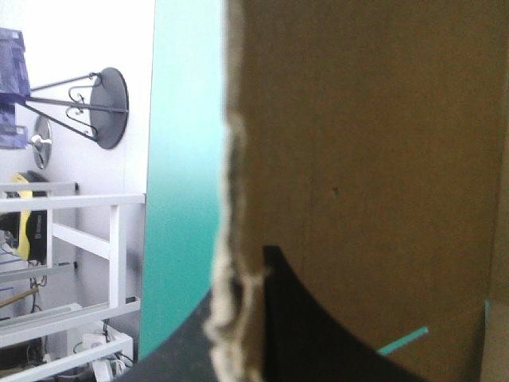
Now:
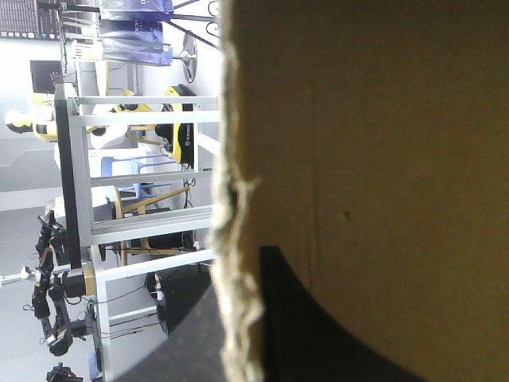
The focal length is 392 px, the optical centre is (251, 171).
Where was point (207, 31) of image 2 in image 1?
[68, 115]
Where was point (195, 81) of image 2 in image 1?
[48, 167]
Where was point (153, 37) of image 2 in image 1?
[4, 119]
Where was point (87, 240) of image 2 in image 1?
out of view
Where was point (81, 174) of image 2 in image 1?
out of view
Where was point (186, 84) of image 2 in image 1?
[37, 171]
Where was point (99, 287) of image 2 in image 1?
out of view
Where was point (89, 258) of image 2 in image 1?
out of view
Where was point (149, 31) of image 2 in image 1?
[0, 113]
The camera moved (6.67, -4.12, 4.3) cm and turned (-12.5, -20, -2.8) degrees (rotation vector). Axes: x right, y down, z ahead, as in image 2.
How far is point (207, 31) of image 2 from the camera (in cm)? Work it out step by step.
Match in image 1: (68, 115)
Lens distortion: small
Without the rotation = (68, 115) rotated by (12.5, 20, 2.8) degrees = (216, 27)
Parallax in x = 216 - 207 = 9 px, too small to triangulate
Depth ~ 286.9 cm
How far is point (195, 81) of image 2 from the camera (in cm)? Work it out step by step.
Match in image 1: (48, 167)
Lens distortion: small
Without the rotation = (48, 167) rotated by (12.5, 20, 2.8) degrees = (200, 78)
Parallax in x = 200 - 195 = 5 px, too small to triangulate
Depth ~ 359.0 cm
